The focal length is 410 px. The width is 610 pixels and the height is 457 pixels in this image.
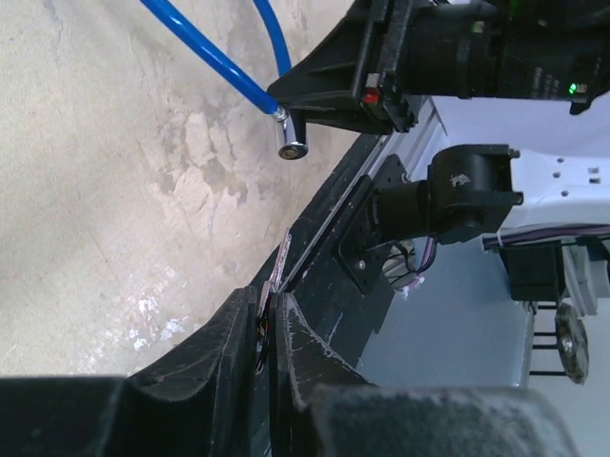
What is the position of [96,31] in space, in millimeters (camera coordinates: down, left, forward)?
(-133, 141, 270)

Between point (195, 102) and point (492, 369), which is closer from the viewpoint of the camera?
point (195, 102)

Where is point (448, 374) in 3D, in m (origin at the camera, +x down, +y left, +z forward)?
(0.200, -0.195, 0.563)

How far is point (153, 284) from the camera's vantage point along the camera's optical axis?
0.273 meters

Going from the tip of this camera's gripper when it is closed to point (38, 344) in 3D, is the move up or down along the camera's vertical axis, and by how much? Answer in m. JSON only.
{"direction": "down", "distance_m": 0.038}

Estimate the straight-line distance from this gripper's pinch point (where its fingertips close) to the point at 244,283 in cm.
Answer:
19.0

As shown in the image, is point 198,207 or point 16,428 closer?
point 16,428

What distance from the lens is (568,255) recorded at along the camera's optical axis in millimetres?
1216

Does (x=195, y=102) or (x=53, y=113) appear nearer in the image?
(x=53, y=113)

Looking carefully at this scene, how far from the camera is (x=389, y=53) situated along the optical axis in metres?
0.255

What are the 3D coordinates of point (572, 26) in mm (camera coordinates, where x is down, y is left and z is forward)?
(-98, -130, 204)

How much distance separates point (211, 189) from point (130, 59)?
0.109 metres

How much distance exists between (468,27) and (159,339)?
0.904ft

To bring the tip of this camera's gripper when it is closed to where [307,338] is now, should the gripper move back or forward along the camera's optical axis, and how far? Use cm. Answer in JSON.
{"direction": "back", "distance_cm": 5.2}

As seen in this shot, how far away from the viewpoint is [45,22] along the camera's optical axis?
0.806ft

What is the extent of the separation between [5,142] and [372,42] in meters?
0.227

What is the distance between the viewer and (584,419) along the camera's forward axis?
88.32 inches

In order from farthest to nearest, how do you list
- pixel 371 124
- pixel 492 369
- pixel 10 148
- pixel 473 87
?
pixel 492 369
pixel 371 124
pixel 473 87
pixel 10 148

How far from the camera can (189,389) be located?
0.061 meters

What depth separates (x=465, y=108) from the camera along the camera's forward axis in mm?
673

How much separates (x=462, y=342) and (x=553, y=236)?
0.242 meters

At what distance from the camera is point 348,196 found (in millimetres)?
463

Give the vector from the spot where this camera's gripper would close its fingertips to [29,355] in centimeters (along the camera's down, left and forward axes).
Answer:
(4.3, 13.4, 6.4)

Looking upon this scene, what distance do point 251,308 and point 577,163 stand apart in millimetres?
373

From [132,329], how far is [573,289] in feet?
4.401

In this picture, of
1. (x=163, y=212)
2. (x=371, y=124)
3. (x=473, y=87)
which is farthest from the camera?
(x=371, y=124)

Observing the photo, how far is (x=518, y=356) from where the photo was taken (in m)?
0.800
